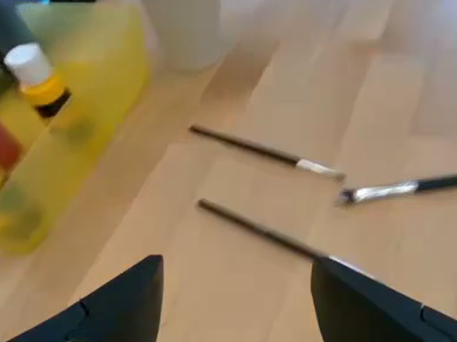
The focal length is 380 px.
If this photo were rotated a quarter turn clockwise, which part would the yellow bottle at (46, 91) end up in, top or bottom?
top
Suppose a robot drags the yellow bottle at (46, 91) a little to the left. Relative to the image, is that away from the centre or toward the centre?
away from the centre
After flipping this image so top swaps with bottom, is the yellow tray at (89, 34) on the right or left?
left
